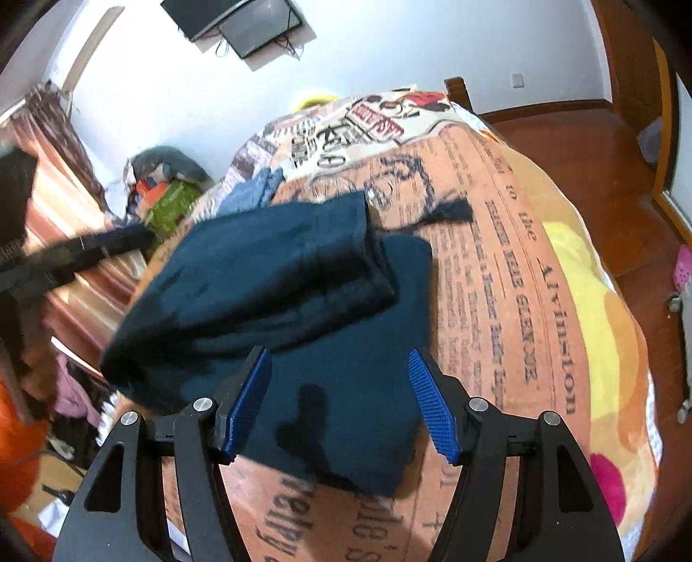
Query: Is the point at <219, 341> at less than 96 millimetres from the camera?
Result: No
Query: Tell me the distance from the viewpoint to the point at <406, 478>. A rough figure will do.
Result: Estimated at 109 millimetres.
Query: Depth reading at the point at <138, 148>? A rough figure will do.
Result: Close to 1362 millimetres.
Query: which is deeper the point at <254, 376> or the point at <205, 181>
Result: It's the point at <205, 181>.
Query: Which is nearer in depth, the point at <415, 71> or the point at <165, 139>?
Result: Should be the point at <415, 71>.
